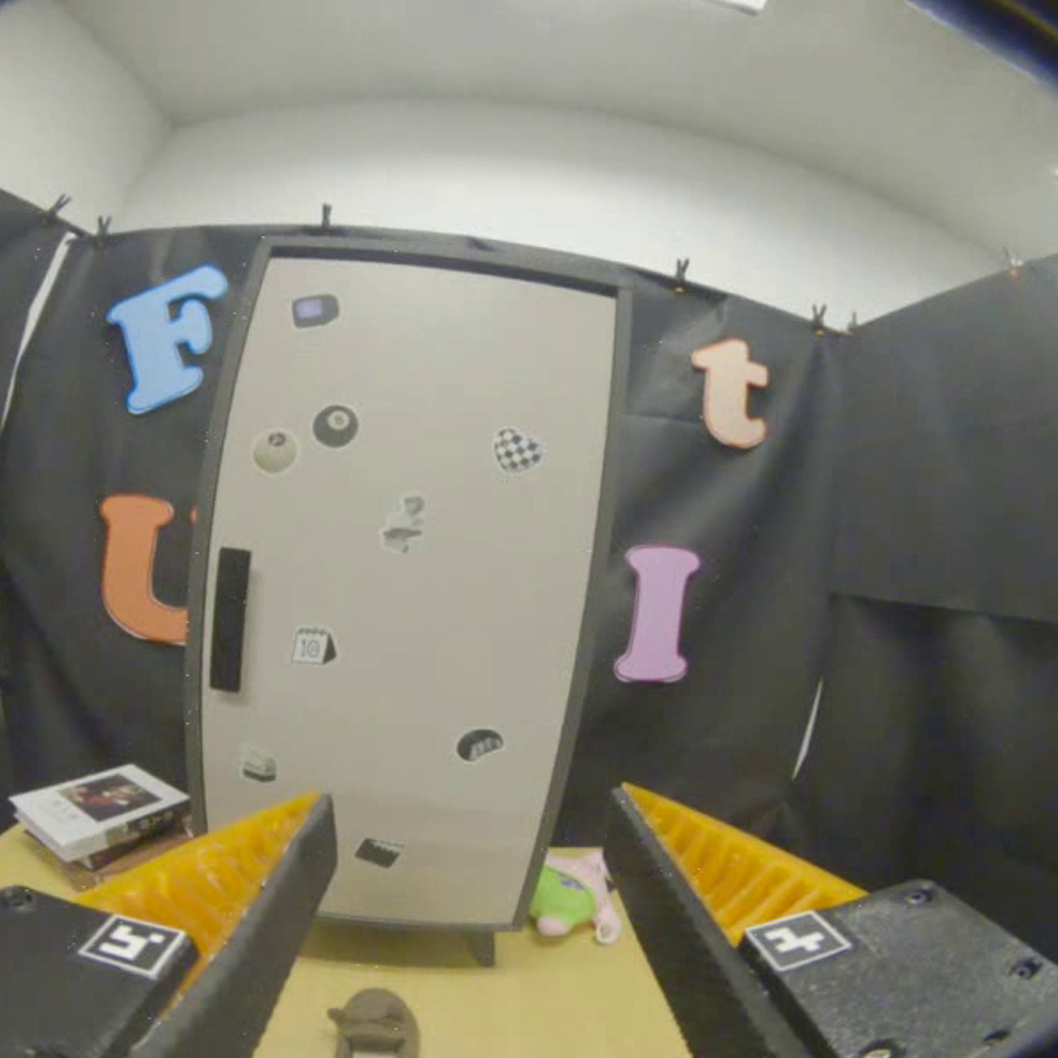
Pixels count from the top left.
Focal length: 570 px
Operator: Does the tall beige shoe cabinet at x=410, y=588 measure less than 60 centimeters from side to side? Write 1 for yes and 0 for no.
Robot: 1
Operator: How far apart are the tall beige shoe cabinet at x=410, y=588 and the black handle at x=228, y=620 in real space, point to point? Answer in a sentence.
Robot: The vector from the tall beige shoe cabinet at x=410, y=588 to the black handle at x=228, y=620 has a length of 18.6 centimeters.
